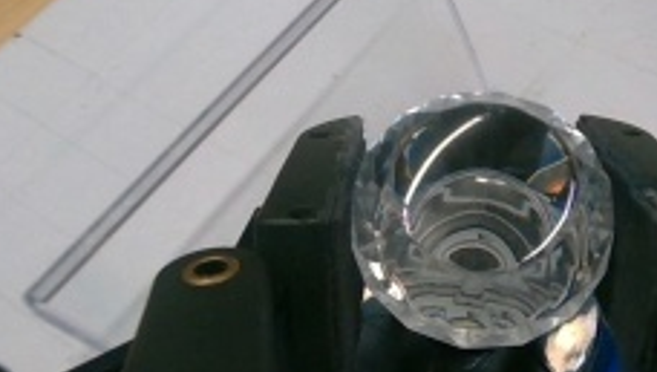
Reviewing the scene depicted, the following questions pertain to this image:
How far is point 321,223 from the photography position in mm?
79

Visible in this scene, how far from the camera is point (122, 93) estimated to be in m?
0.288

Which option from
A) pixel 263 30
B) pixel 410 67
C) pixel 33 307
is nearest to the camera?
pixel 33 307

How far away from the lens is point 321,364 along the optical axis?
8.5cm

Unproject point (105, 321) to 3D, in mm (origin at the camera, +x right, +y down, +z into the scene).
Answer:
(-77, 48, 236)

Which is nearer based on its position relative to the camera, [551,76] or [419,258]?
[419,258]

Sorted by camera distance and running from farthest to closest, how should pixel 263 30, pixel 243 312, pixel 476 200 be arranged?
pixel 263 30 → pixel 476 200 → pixel 243 312

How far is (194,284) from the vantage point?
3.04 inches

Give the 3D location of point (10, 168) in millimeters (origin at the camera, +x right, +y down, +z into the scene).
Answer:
(-126, -6, 279)

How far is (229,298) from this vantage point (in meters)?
0.074

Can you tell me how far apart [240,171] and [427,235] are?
17.3 cm

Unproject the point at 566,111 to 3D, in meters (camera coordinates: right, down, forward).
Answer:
(0.096, -0.031, 0.242)

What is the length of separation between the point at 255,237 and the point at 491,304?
1.32 inches

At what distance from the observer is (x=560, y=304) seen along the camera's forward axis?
8.3 cm

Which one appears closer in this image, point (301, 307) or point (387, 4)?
point (301, 307)

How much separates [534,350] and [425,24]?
20.2 cm

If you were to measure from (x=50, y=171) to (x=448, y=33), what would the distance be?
174 mm

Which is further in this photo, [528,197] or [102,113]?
[102,113]

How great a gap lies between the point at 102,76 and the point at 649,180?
0.261 m

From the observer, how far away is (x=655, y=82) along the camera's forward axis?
0.241 m

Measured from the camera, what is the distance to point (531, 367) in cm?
10.1

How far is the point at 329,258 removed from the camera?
0.264 ft

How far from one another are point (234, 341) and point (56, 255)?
20.9 cm
